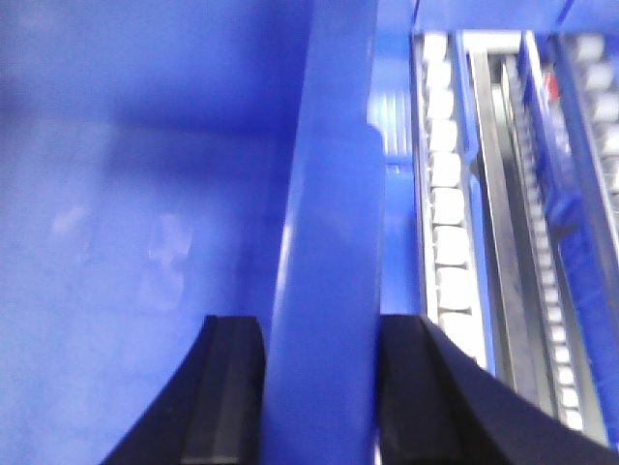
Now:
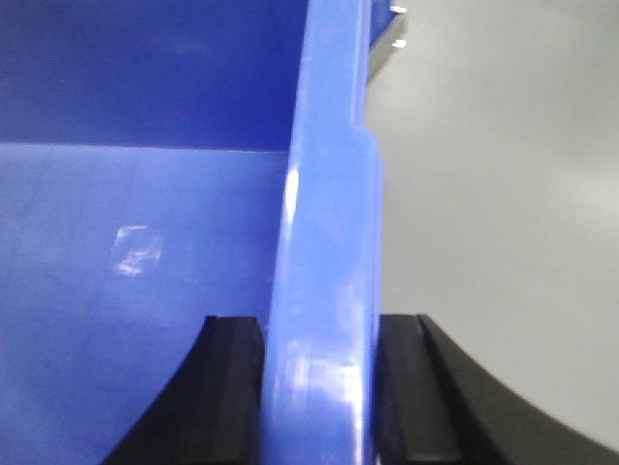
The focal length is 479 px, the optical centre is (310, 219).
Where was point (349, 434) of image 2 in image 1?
moved
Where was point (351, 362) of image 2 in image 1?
moved
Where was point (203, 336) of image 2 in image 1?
on the gripper
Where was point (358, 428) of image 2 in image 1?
moved
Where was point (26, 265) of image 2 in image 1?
out of view
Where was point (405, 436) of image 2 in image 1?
on the gripper
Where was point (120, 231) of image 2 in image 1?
[61, 217]
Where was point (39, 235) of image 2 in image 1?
out of view
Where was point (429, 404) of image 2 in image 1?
on the gripper
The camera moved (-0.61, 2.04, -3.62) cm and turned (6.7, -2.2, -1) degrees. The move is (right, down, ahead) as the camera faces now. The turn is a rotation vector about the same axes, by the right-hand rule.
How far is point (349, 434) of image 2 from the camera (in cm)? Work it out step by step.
Same point in image 1: it moved, so can't triangulate
Depth ≈ 9.1 cm
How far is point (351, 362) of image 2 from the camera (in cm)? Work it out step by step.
Same point in image 1: it moved, so can't triangulate
Depth ≈ 9.7 cm
